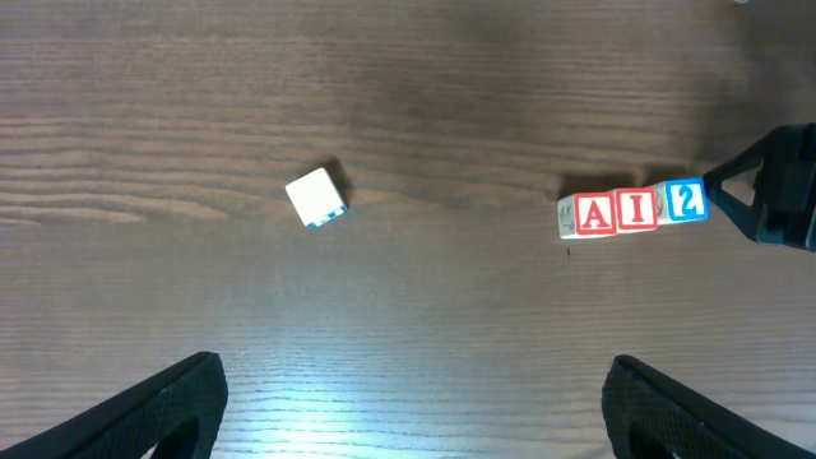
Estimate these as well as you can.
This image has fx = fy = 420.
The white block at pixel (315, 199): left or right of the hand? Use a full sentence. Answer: Relative to the gripper, the white block at pixel (315, 199) is on the left.
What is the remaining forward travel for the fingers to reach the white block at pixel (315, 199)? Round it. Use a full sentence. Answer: The fingertips would come level with the white block at pixel (315, 199) after a forward move of 0.19 m.
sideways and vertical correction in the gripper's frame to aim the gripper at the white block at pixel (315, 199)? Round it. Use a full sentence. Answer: The sideways and vertical offset from the gripper's axis to the white block at pixel (315, 199) is 0.06 m to the left and 0.03 m down.
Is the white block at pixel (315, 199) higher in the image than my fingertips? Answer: Yes.
